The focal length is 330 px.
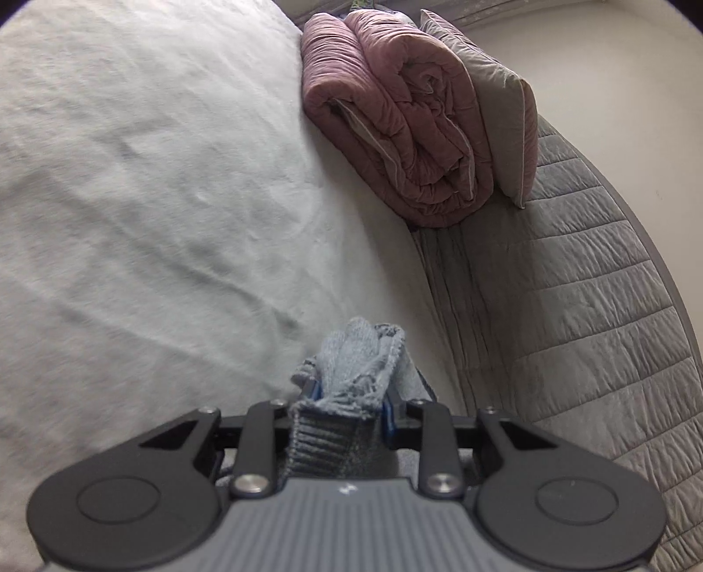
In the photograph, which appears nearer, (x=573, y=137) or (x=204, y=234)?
(x=204, y=234)

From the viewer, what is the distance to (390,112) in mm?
546

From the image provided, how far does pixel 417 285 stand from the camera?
65.5 cm

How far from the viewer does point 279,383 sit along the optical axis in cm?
22.3

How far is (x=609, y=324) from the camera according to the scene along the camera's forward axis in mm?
590

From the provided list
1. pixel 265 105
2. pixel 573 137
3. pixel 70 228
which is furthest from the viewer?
pixel 573 137

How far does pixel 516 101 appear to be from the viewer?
0.496 metres

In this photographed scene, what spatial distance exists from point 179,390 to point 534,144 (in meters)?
0.817

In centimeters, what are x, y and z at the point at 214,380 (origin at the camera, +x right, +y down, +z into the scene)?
(-7.6, 4.0, 17.6)

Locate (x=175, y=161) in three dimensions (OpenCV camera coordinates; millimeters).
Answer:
(-126, -110, 202)

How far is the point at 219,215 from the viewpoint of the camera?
228 millimetres

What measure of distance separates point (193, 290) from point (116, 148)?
112mm

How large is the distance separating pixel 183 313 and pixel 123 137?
0.131 meters

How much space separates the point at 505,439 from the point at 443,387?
49.3cm

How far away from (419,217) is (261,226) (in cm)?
61.4

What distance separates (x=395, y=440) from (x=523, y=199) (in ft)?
2.873

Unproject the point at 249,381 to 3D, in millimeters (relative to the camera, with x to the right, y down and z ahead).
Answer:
(-62, 45, 200)

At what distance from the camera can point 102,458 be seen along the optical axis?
0.059 m

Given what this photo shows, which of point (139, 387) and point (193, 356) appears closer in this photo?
point (139, 387)

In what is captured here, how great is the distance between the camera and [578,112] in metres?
0.897

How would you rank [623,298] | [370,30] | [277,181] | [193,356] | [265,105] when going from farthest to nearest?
[623,298] > [370,30] > [265,105] > [277,181] > [193,356]

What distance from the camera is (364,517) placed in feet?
0.175

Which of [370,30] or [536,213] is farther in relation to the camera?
[536,213]
